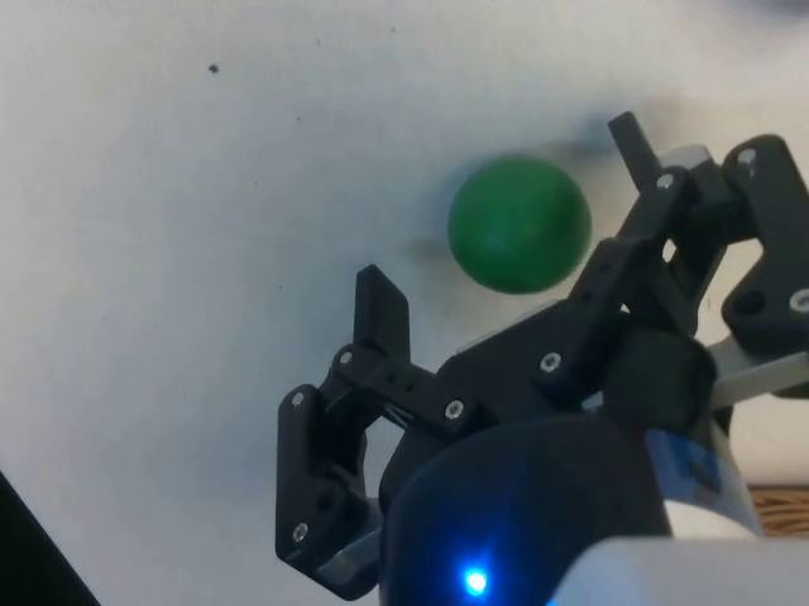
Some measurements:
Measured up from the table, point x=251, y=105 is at 0.0 cm.
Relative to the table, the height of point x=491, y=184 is 2.7 cm.
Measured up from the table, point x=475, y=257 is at 3.7 cm.
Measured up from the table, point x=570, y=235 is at 3.7 cm.
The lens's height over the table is 22.6 cm.
